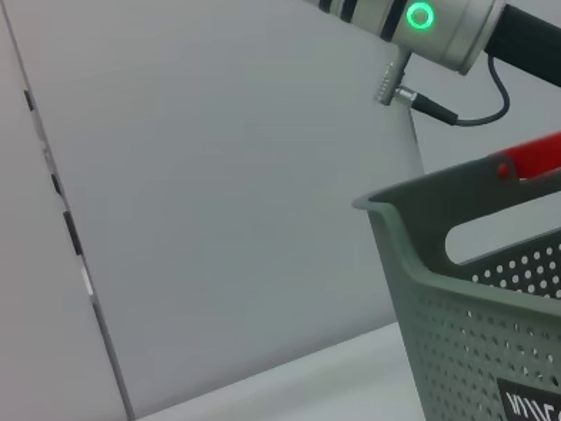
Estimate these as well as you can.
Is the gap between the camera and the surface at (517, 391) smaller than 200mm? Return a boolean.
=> False
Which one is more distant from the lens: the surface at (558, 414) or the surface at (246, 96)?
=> The surface at (246, 96).
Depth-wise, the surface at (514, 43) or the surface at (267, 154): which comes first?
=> The surface at (514, 43).
